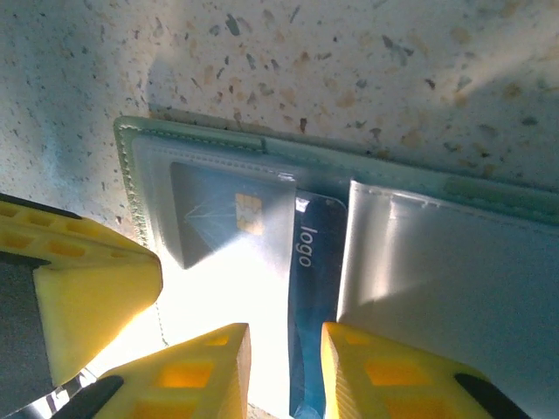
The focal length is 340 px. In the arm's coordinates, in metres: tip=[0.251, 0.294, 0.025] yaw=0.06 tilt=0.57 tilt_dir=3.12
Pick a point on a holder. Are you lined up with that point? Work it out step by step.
Holder: pixel (262, 148)
Spot straight below the gripper: (299, 324)
Gap right in the image: about -0.013 m
Gap up in the image: about 0.049 m
Image right, in the arm's axes = (cos(yaw), sin(yaw)) = (cos(0.06), sin(0.06)) = (0.998, 0.060)
Image up, in the arm's axes = (-sin(yaw), cos(yaw)) = (-0.060, 0.998)
Move = gap right * image right + gap up * image up = -0.013 * (0.998, 0.060) + 0.049 * (-0.060, 0.998) = (-0.016, 0.048) m
Goal = tip + move = (0.251, 0.294) + (-0.016, 0.048) = (0.235, 0.342) m
Length of the move = sqrt((-0.016)^2 + 0.048^2) = 0.051 m
Lined up (within 0.02 m)? 0.051 >= 0.02, so no
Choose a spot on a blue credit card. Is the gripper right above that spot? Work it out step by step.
Blue credit card: pixel (316, 288)
Spot straight below the gripper: (299, 324)
Gap right in the image: about 0.006 m
Gap up in the image: about 0.016 m
Image right, in the arm's axes = (cos(yaw), sin(yaw)) = (cos(0.06), sin(0.06)) = (0.998, 0.060)
Image up, in the arm's axes = (-sin(yaw), cos(yaw)) = (-0.060, 0.998)
Move = gap right * image right + gap up * image up = 0.006 * (0.998, 0.060) + 0.016 * (-0.060, 0.998) = (0.005, 0.016) m
Goal = tip + move = (0.251, 0.294) + (0.005, 0.016) = (0.256, 0.310) m
Length of the move = sqrt(0.005^2 + 0.016^2) = 0.017 m
Lined up (within 0.02 m)? 0.017 < 0.02, so yes
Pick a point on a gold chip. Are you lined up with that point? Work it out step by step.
Gold chip: pixel (249, 214)
Spot straight below the gripper: (299, 324)
Gap right in the image: about -0.015 m
Gap up in the image: about 0.032 m
Image right, in the arm's axes = (cos(yaw), sin(yaw)) = (cos(0.06), sin(0.06)) = (0.998, 0.060)
Image up, in the arm's axes = (-sin(yaw), cos(yaw)) = (-0.060, 0.998)
Move = gap right * image right + gap up * image up = -0.015 * (0.998, 0.060) + 0.032 * (-0.060, 0.998) = (-0.017, 0.031) m
Goal = tip + move = (0.251, 0.294) + (-0.017, 0.031) = (0.234, 0.325) m
Length of the move = sqrt((-0.017)^2 + 0.031^2) = 0.035 m
Lined up (within 0.02 m)? 0.035 >= 0.02, so no
